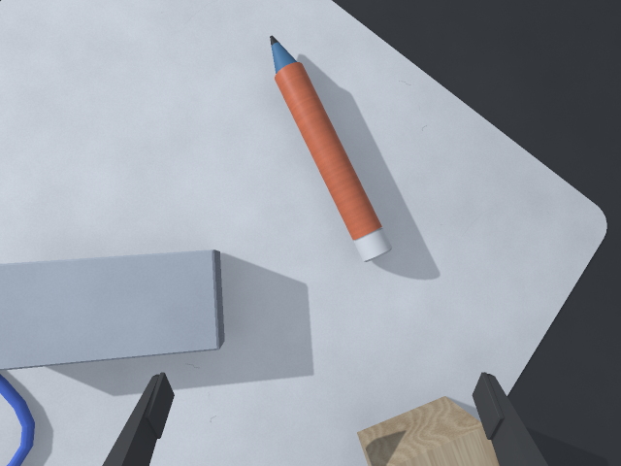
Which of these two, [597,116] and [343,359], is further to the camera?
[597,116]

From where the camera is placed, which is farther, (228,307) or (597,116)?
(597,116)

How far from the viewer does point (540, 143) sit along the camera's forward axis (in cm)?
21.4

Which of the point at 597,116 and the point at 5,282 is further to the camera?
the point at 597,116

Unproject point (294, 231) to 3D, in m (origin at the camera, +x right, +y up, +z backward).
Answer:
(-0.008, 0.001, -0.194)

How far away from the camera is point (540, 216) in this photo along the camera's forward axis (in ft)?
0.686

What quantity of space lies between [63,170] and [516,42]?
0.831ft

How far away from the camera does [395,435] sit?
17.4 centimetres

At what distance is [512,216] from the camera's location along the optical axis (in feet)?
0.681

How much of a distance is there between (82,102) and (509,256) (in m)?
0.235

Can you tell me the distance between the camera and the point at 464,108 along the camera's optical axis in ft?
0.690

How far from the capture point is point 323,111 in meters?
0.187

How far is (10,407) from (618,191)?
1.087 feet

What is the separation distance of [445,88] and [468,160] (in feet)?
0.137

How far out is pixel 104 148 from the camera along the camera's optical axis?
0.618 feet

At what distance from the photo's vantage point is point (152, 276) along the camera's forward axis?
164 millimetres

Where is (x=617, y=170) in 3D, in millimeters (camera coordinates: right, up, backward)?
(175, 36, -217)
